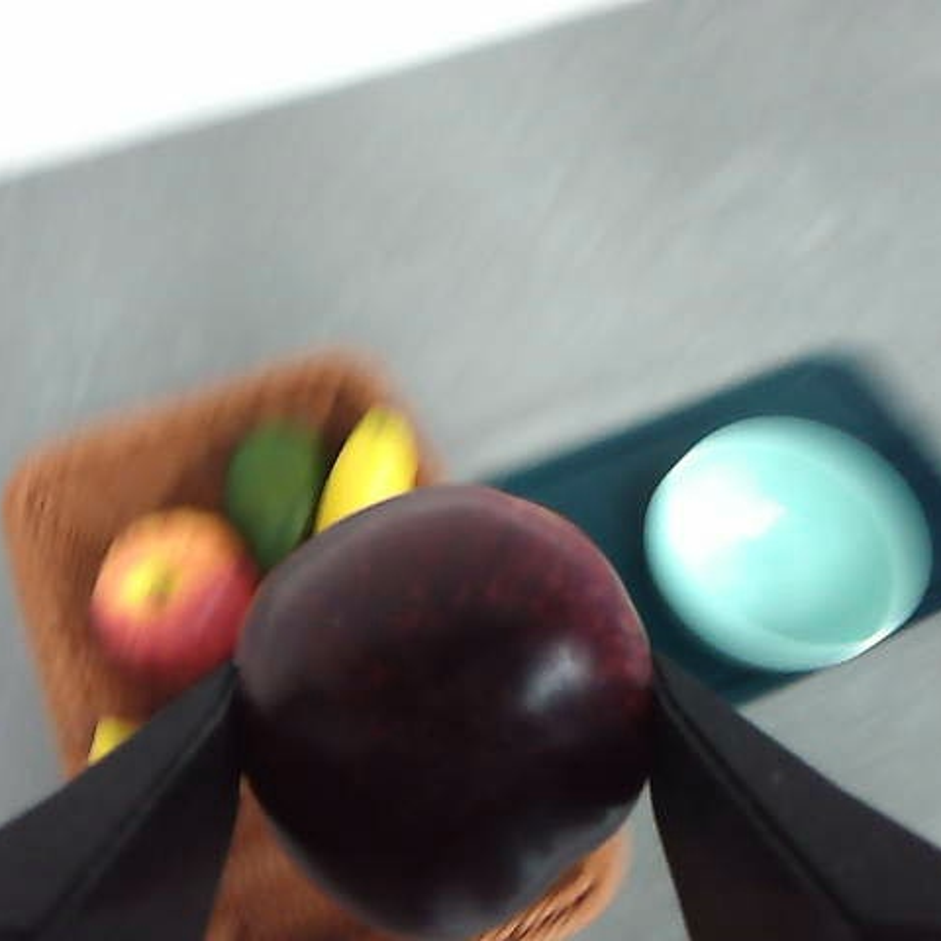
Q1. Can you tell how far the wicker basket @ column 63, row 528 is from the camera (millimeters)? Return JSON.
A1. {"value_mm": 430}

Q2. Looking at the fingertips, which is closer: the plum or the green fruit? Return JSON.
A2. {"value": "plum"}

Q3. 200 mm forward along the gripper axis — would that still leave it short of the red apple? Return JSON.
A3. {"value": true}

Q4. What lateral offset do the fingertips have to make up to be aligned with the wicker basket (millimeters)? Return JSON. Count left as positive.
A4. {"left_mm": 186}

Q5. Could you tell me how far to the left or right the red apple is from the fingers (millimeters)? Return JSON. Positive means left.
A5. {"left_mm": 121}

